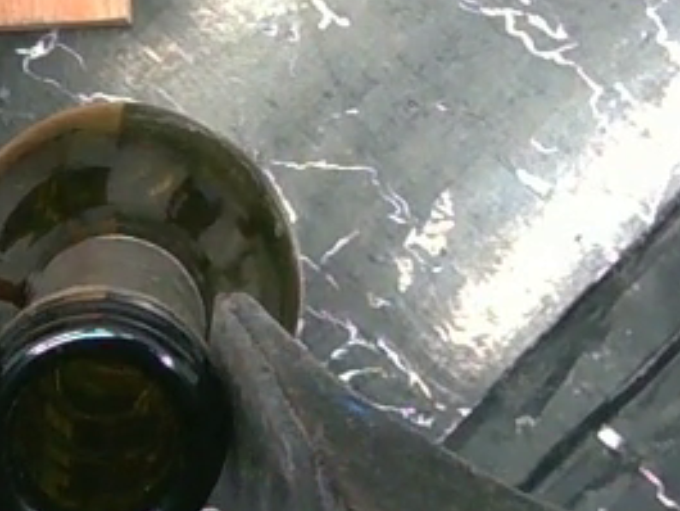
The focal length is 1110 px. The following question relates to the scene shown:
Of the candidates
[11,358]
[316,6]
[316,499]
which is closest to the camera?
[316,499]

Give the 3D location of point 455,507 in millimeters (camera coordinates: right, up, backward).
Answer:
(7, -17, -80)

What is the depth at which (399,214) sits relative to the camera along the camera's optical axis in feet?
1.34

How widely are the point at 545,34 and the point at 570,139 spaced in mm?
38

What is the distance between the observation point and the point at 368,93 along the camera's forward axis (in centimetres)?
40.3

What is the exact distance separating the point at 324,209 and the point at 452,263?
0.05 m

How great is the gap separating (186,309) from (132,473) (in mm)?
22

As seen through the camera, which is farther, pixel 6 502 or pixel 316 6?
pixel 316 6

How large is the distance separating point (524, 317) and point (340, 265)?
0.217 ft

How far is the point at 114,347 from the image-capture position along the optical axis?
0.380 ft

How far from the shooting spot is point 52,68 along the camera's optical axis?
39.7 centimetres

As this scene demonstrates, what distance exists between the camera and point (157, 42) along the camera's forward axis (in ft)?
1.31

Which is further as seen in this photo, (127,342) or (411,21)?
(411,21)

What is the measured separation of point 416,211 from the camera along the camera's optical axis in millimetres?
407

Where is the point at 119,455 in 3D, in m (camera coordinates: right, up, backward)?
(-0.024, -0.021, -0.118)

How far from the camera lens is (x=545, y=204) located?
1.342ft

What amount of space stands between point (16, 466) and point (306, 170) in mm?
294

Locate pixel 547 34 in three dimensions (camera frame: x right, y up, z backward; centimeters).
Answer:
(7.1, 7.7, -40.4)

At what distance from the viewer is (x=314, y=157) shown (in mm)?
404

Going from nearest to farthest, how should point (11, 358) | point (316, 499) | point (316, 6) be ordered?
point (316, 499)
point (11, 358)
point (316, 6)

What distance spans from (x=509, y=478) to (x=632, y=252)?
3.56 inches

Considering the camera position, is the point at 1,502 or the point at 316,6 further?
the point at 316,6

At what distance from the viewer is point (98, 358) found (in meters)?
0.12
